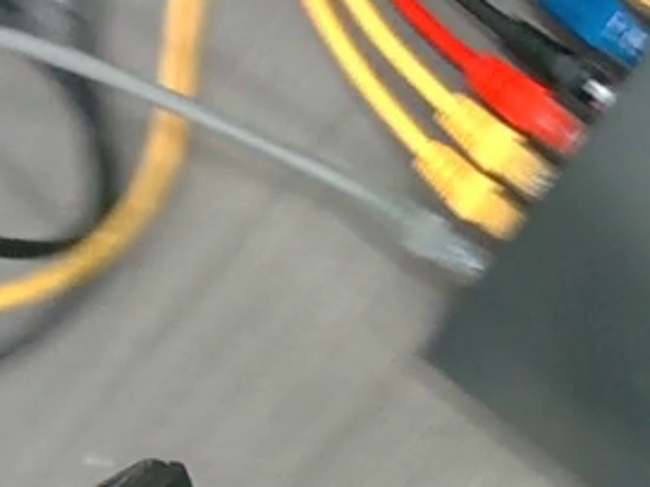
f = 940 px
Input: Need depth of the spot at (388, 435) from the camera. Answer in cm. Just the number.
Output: 28.7
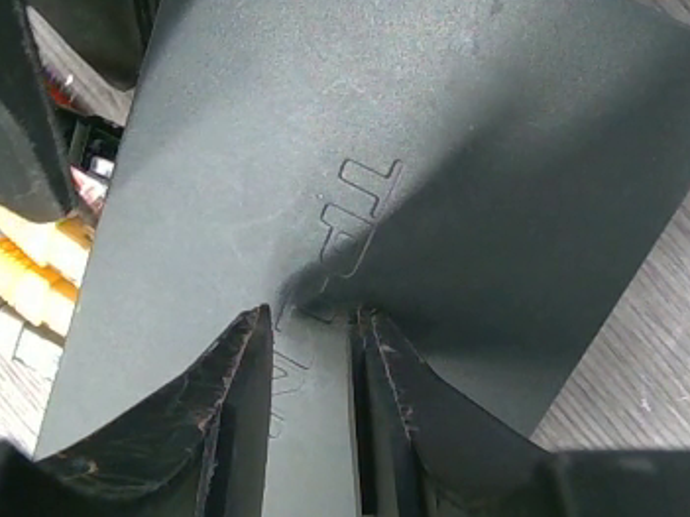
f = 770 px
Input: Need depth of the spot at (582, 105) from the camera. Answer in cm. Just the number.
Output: 12.9
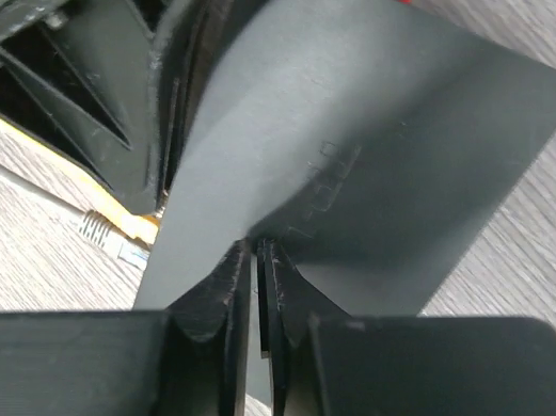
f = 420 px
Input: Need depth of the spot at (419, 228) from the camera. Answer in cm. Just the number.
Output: 13.6
